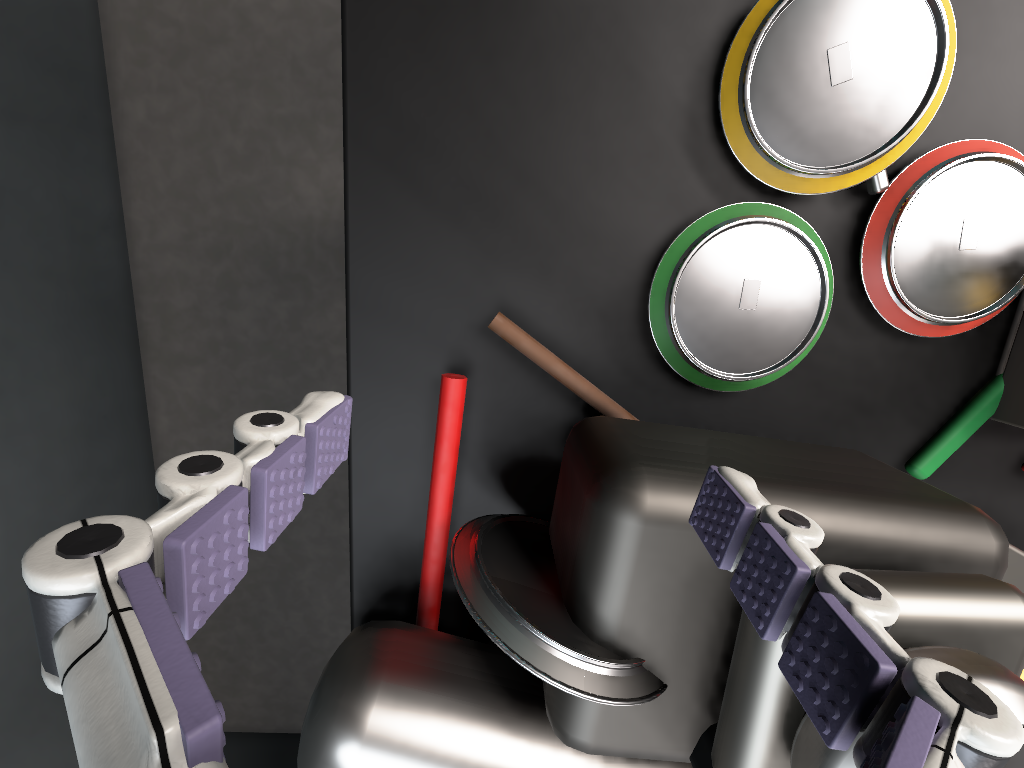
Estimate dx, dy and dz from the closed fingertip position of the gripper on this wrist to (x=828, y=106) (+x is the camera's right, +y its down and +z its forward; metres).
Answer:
(0.223, -0.225, 0.174)

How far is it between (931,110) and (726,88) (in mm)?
142

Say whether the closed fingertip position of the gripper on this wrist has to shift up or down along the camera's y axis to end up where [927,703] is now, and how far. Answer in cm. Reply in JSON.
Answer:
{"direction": "down", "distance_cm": 2.7}

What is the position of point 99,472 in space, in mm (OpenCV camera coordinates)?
(-1020, 219, 1106)

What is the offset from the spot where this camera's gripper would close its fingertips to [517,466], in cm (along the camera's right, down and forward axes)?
(0.0, 5.1, 26.3)

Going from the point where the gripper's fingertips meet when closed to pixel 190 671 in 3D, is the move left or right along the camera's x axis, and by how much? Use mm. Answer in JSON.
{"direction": "left", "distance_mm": 45}

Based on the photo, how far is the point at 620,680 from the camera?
0.266 metres

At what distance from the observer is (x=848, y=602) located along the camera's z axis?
9.3 centimetres

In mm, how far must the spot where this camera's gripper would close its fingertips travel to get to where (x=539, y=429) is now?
256

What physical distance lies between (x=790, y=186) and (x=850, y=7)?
0.367 ft

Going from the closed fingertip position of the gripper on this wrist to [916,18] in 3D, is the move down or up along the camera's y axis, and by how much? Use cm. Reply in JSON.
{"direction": "up", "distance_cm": 27.1}

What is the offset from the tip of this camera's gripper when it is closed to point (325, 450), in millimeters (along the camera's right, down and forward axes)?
(-58, -6, -20)

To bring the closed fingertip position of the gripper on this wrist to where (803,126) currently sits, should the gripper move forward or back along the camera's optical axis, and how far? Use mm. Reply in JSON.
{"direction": "forward", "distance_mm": 180}

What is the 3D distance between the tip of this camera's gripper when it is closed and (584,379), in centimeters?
23.9

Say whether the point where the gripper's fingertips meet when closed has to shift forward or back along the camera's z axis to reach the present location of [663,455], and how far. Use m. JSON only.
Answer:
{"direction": "forward", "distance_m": 0.149}

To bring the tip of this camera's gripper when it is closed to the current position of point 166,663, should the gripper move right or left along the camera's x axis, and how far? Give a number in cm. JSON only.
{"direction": "left", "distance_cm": 4.8}

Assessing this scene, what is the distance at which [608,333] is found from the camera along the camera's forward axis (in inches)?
15.14

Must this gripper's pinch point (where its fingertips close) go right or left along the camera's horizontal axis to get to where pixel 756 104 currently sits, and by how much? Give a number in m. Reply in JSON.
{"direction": "right", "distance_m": 0.174}

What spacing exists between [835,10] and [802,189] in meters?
0.112

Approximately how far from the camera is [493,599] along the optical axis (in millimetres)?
283
